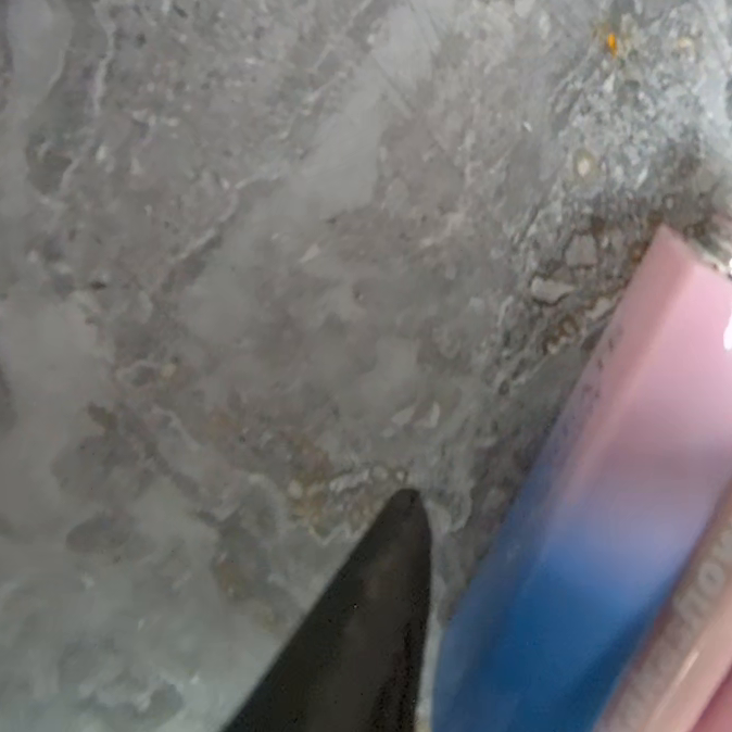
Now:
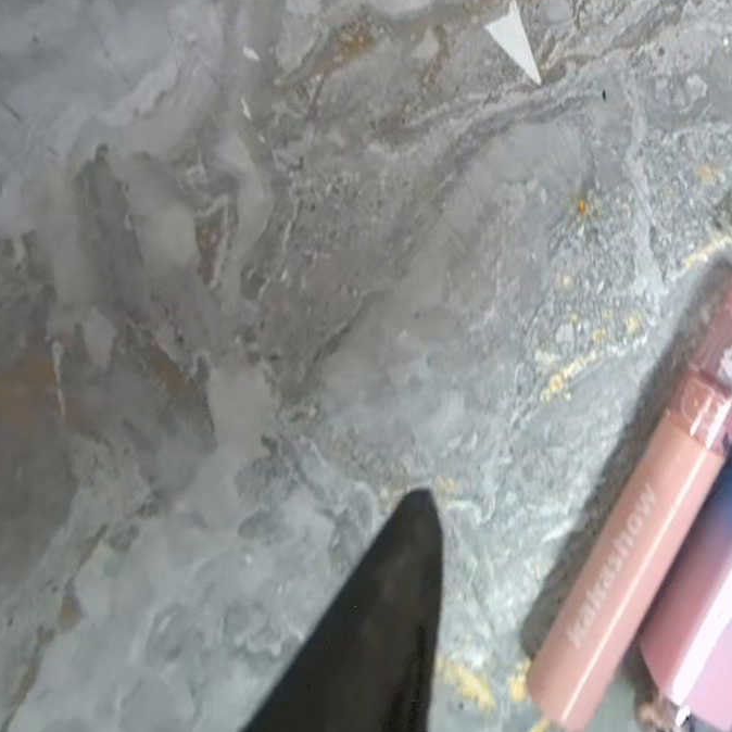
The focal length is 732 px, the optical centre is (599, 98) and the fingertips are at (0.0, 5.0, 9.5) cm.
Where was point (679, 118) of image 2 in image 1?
out of view
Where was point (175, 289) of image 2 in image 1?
out of view
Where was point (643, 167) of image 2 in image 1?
out of view
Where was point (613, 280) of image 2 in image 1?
[662, 167]
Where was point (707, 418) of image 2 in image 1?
out of view
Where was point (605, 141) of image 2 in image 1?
out of view
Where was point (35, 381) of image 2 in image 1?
out of view
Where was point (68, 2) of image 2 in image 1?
out of view
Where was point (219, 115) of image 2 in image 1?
out of view
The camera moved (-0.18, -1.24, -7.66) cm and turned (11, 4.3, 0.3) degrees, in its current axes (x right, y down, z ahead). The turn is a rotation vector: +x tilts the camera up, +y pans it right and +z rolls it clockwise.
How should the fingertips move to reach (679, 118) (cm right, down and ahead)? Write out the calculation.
Match in image 1: out of view, so can't triangulate
Depth by eye ≈ 18.9 cm
Right of the camera = (x - centre x) * depth / focal length = (679 - 599) * 18.9 / 732 = 2.1 cm
Down from the camera = (y - centre y) * depth / focal length = (118 - 98) * 18.9 / 732 = 0.5 cm
Offset = (right, down, depth) - fingertips = (2.1, 0.5, 18.9) - (0.0, 5.0, 9.5) = (2.1, -4.5, 9.4) cm
Between the fingers? no
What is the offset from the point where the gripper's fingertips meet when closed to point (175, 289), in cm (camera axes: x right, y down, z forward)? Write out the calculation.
Match in image 1: out of view, so can't triangulate
Depth by eye ≈ 16.0 cm
Right of the camera ≈ -9.3 cm
Down from the camera ≈ 3.9 cm
Offset = (right, down, depth) - fingertips = (-9.3, 3.9, 16.0) - (0.0, 5.0, 9.5) = (-9.3, -1.1, 6.5) cm
Between the fingers? no
